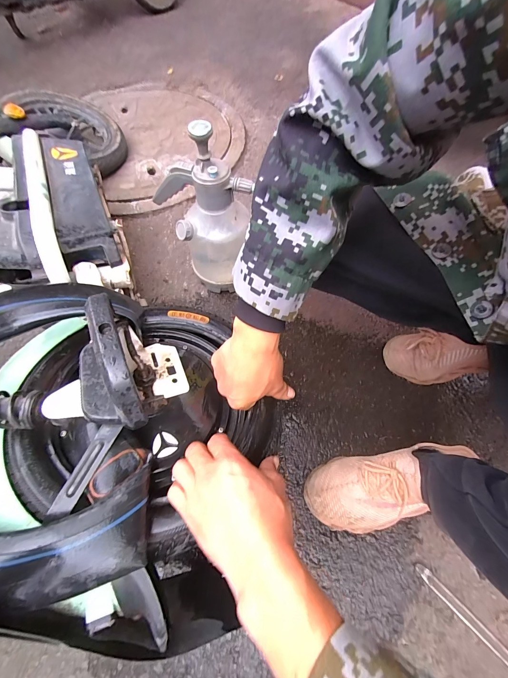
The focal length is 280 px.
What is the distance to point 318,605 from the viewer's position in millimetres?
199

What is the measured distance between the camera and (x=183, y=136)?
1.01 meters

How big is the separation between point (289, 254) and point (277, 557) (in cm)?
25.4

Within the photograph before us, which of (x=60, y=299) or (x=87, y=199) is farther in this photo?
(x=87, y=199)

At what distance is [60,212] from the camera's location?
0.50 m

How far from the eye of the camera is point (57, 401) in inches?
11.95

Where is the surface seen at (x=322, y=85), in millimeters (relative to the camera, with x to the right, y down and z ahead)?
(52, -193, 214)

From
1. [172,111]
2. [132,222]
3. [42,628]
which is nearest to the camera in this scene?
[42,628]

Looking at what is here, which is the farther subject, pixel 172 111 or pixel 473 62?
pixel 172 111

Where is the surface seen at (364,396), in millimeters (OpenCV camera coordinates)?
(232, 121, 588)

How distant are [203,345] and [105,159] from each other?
2.543 feet

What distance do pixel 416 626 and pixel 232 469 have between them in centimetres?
45.7

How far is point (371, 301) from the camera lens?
47.9cm

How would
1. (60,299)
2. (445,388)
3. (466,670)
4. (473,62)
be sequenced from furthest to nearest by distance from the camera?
(445,388) > (466,670) > (60,299) > (473,62)

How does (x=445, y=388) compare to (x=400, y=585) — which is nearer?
(x=400, y=585)

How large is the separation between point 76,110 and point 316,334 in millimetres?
1047

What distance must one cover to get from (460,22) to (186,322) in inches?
16.49

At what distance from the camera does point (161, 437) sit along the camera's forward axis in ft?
1.16

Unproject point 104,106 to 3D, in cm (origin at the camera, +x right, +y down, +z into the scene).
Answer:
(-58.5, -90.7, 110.3)

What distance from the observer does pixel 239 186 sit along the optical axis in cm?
50.7

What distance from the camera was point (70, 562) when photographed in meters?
0.24

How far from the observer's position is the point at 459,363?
21.08 inches

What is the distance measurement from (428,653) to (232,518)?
461 mm
